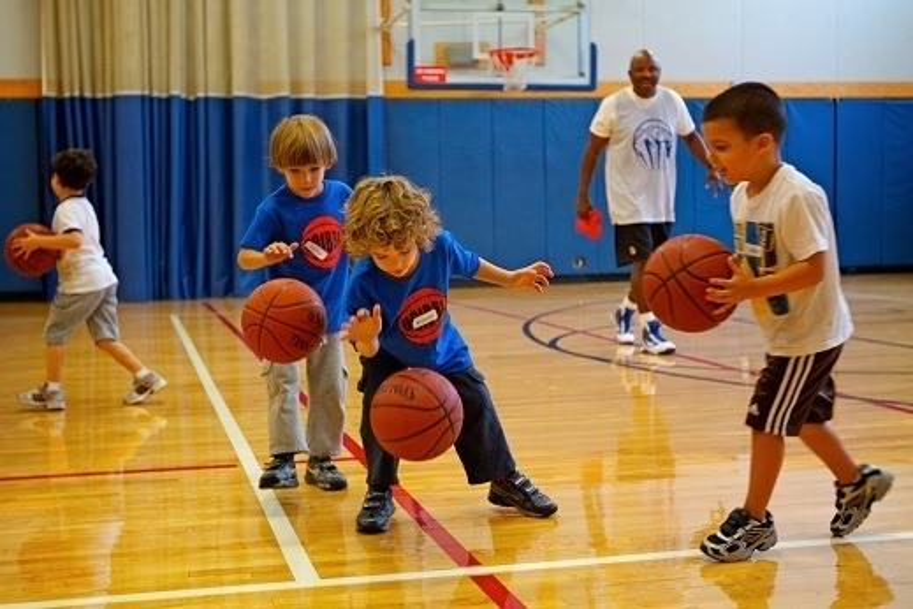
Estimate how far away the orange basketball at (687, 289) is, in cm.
368.0
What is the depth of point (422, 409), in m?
3.66
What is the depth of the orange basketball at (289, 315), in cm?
405.1
